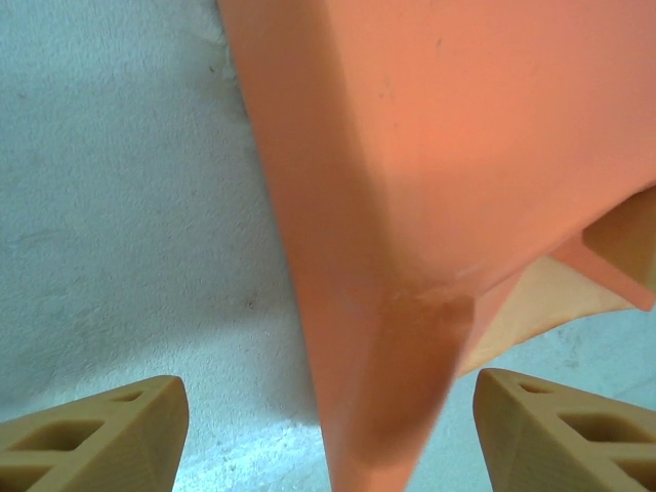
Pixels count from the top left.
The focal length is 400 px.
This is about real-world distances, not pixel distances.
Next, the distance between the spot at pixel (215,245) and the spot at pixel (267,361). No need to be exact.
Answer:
5 centimeters
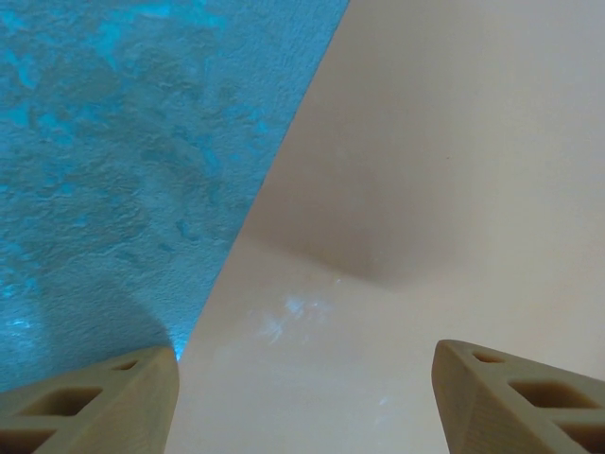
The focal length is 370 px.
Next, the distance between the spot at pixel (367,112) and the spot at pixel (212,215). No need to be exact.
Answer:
5 centimeters
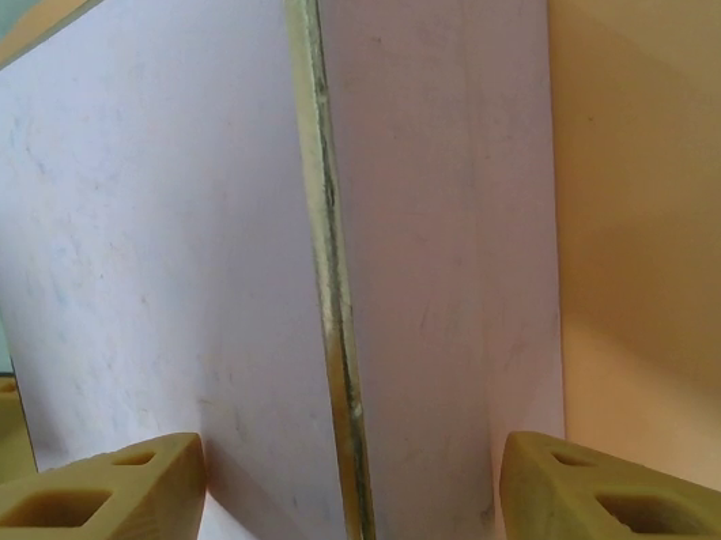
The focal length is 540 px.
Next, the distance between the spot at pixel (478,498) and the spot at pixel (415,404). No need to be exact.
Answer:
3 centimeters
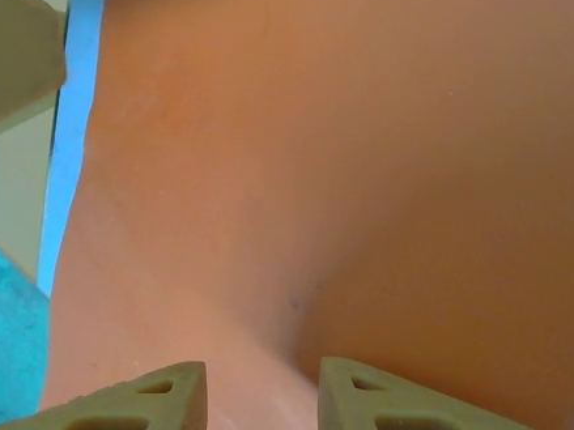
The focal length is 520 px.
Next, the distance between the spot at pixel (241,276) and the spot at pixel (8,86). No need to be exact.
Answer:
6 centimeters
